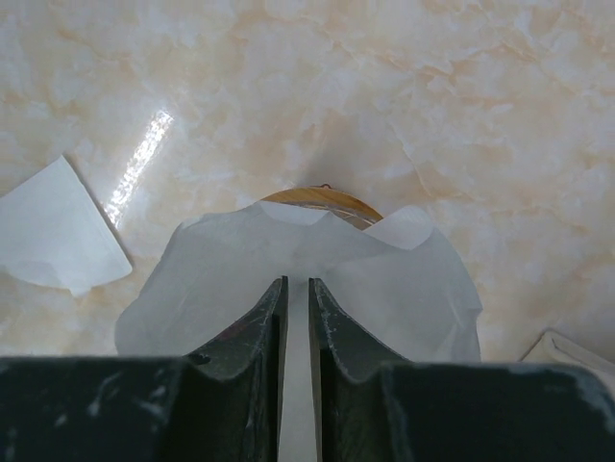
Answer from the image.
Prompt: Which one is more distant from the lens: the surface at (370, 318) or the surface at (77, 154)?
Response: The surface at (77, 154) is further away.

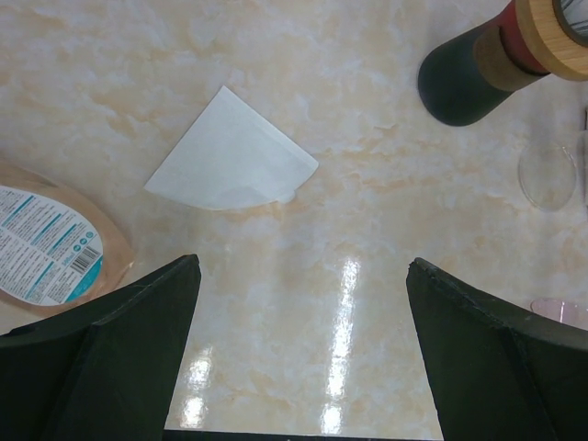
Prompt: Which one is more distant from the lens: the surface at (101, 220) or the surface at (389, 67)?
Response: The surface at (389, 67) is further away.

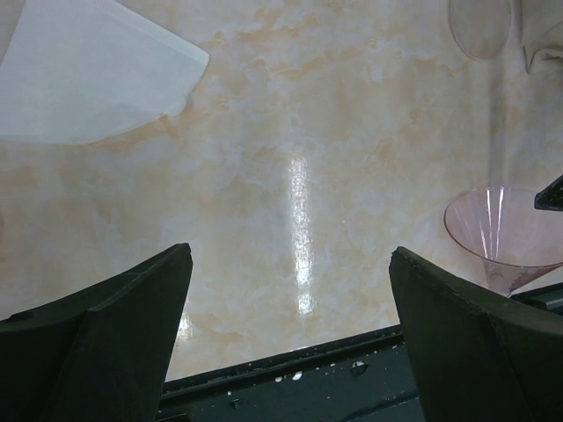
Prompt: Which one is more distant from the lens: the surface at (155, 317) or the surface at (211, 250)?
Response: The surface at (211, 250) is further away.

